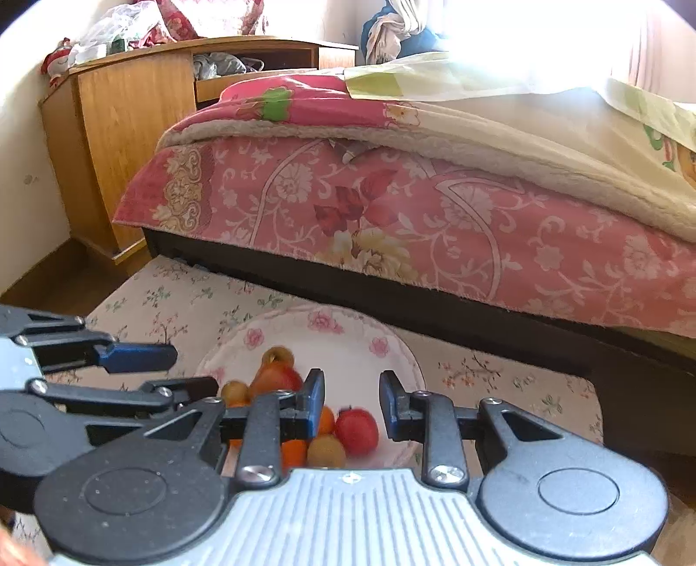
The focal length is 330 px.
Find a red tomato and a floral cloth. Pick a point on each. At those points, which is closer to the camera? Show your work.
Red tomato: pixel (356, 431), depth ≈ 20.5 cm
Floral cloth: pixel (187, 307), depth ≈ 34.1 cm
Comparison: 20.5 < 34.1
Closer: red tomato
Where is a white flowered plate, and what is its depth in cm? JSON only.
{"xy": [344, 342], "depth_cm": 28.6}
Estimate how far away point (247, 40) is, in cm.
71.7
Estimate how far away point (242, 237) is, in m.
0.34
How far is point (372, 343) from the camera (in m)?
0.28
